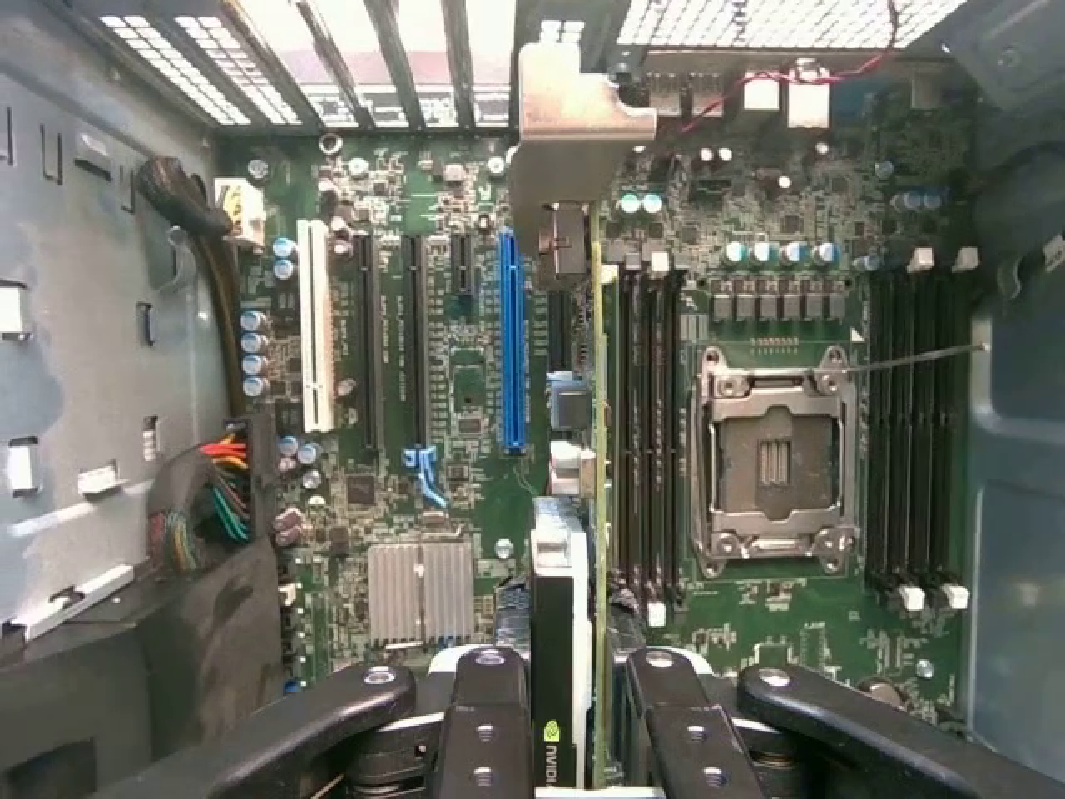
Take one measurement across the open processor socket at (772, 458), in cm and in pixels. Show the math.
Real span ≈ 8.4 cm
Endpoints: (772, 369), (774, 559)
Span in the image = sqrt((774 - 772)^2 + (559 - 369)^2) = 190 px
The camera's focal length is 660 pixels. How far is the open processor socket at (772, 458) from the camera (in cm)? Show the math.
Depth = focal length * real span / span in the image = 660 * 8.4 / 190 = 29.2 cm
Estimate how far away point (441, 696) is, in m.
0.101
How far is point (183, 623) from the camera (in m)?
0.189
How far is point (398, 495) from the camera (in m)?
0.285
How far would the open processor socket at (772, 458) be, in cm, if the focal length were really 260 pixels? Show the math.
Depth = focal length * real span / span in the image = 260 * 8.4 / 190 = 11.5 cm
